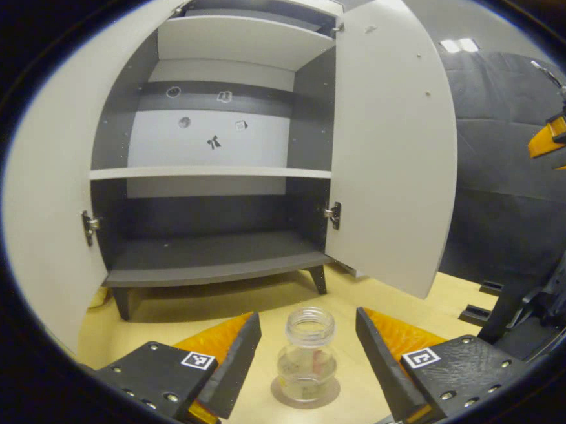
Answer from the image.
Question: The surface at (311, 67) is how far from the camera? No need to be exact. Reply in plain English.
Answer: Roughly 50 centimetres.

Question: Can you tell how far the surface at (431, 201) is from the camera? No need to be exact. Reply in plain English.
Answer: 23 centimetres or so.

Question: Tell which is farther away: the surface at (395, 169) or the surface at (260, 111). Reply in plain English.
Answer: I'd go with the surface at (260, 111).

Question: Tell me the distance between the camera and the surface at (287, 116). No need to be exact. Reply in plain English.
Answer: That's 63 centimetres.

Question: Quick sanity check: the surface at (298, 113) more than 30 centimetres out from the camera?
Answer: yep

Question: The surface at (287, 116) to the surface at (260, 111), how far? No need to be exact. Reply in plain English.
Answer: The distance is about 10 centimetres.

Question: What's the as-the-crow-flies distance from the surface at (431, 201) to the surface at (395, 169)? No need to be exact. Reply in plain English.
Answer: 8 centimetres or so.

